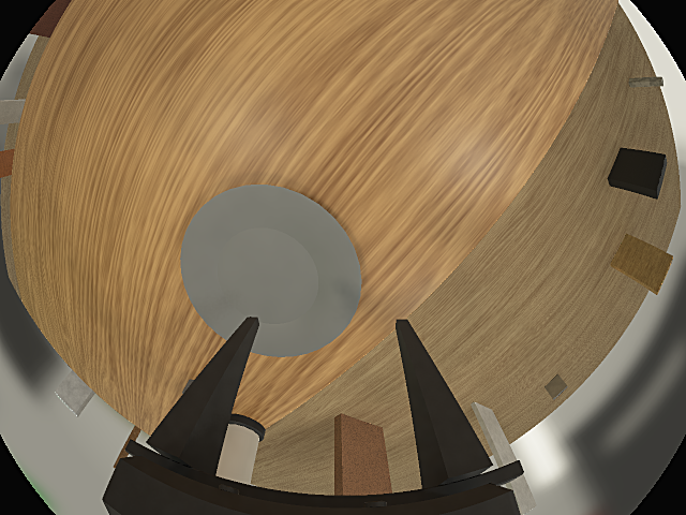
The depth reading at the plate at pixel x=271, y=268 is 9.5 inches.
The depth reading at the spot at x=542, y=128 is 7.4 inches.
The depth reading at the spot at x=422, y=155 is 8.1 inches.
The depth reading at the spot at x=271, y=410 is 13.4 inches.
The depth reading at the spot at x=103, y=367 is 13.1 inches.
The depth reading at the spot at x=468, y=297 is 49.7 inches.
